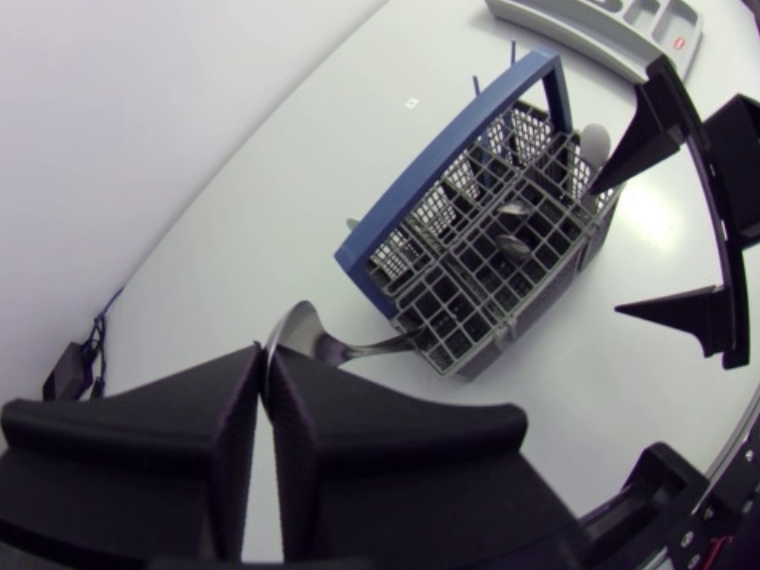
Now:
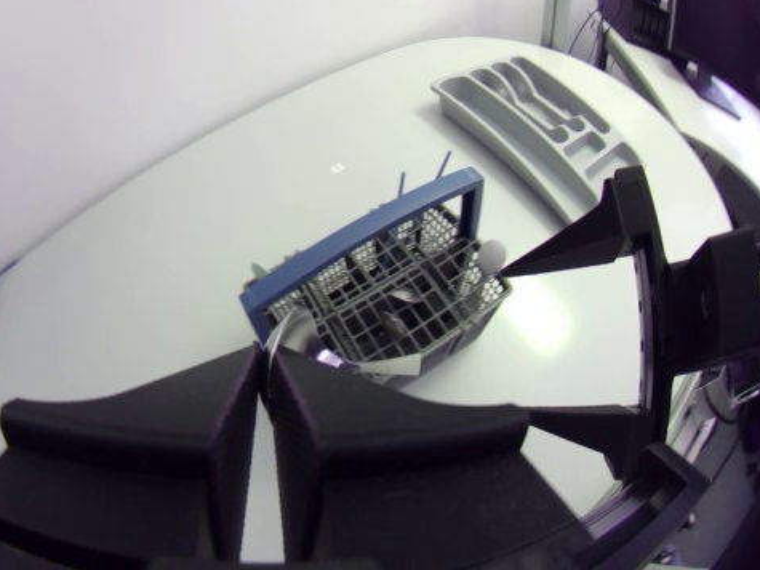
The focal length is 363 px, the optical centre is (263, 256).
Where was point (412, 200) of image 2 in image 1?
[492, 96]
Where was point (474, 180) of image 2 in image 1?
[549, 57]
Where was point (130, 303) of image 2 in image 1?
[239, 297]
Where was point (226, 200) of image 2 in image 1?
[308, 168]
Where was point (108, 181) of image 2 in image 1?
[187, 186]
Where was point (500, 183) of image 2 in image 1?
[572, 69]
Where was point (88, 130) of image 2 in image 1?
[151, 143]
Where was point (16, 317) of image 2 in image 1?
[132, 341]
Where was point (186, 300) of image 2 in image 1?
[294, 279]
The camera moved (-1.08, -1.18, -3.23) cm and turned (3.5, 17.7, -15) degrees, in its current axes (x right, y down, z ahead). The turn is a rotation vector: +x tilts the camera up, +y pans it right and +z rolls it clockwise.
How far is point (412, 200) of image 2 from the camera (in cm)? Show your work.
In image 1: (492, 96)
Lens distortion: too large to triangulate
Depth by eye ≈ 23.4 cm
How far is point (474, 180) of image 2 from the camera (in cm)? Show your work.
In image 1: (549, 57)
Lens distortion: too large to triangulate
Depth by eye ≈ 23.8 cm
